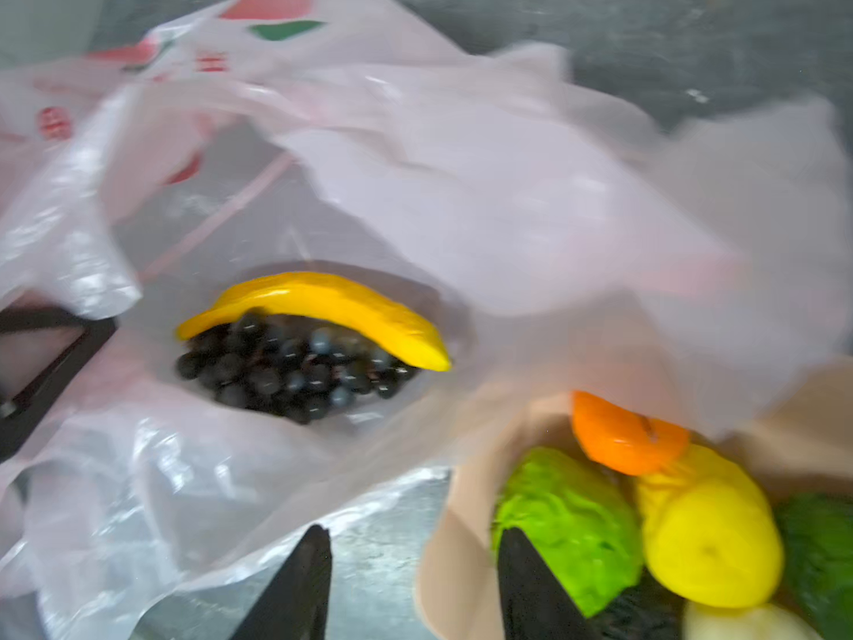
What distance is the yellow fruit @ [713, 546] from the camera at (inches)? 6.9
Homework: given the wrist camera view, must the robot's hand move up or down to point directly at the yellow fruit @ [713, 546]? down
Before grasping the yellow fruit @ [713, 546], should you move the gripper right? yes
